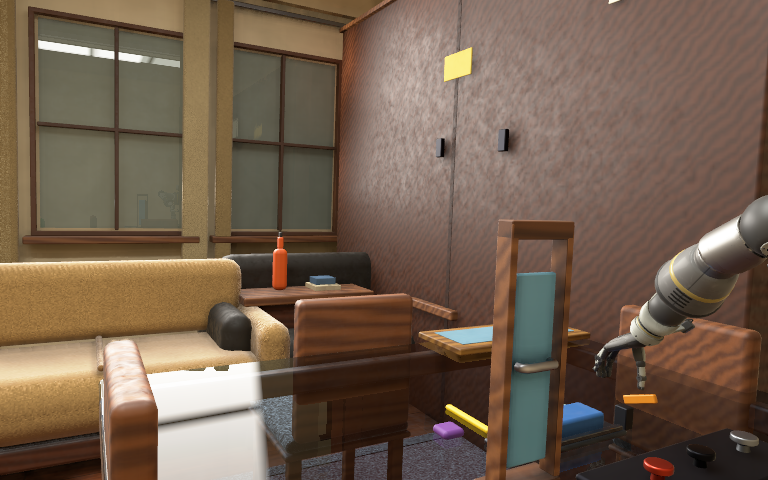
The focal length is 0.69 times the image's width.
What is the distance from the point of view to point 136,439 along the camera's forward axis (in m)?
0.78

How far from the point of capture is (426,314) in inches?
119.67

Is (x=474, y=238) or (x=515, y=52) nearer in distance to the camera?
(x=515, y=52)

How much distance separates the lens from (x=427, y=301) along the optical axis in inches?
119.21

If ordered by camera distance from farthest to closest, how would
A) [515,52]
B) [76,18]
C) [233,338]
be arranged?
[76,18] → [233,338] → [515,52]

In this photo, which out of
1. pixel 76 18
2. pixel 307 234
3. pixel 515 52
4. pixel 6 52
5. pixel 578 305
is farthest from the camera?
pixel 307 234

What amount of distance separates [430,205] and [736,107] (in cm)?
162.8

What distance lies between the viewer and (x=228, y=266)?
2.98 meters

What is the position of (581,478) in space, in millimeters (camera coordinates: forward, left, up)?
(907, -334, -403)

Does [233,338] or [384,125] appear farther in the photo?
[384,125]

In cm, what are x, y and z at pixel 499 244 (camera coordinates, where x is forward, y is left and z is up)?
(84.2, -18.1, -0.7)

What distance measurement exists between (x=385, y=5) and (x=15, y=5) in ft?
7.48

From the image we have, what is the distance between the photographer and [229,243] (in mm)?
4032

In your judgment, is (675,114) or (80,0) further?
(80,0)

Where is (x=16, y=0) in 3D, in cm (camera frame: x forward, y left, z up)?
(341.9, 233.9, 152.5)

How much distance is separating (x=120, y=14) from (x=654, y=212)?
3629 millimetres

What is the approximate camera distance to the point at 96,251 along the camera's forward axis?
147.67 inches

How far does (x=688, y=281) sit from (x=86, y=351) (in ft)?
8.37

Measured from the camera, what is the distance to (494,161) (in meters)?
2.53

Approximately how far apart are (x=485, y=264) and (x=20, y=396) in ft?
6.64

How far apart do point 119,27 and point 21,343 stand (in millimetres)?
2234

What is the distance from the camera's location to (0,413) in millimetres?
2040

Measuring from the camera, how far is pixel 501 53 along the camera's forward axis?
248.1 centimetres
